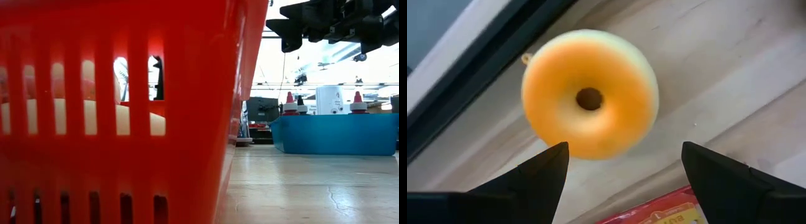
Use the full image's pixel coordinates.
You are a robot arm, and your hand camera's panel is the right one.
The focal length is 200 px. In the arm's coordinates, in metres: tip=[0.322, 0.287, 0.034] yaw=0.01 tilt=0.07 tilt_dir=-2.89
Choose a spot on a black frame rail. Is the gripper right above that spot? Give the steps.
Black frame rail: at (463, 81)
Spot straight below the gripper: (626, 135)
Error right in the image ≈ -0.105 m
Error up in the image ≈ 0.031 m
Image right, in the arm's axes = (cos(yaw), sin(yaw)) = (cos(0.01), sin(0.01)) = (1.000, 0.010)
Image up, in the arm's axes = (-sin(yaw), cos(yaw)) = (-0.010, 1.000)
Move = error right · image right + error up · image up = -0.105 · (1.000, 0.010) + 0.031 · (-0.010, 1.000) = (-0.105, 0.030) m
Target = tip + move = (0.322, 0.287) + (-0.105, 0.030) = (0.217, 0.317) m
Length of the move = √((-0.105)² + 0.030²) = 0.109 m
Lined up (within 0.02 m)? 0.109 ≥ 0.02, so no
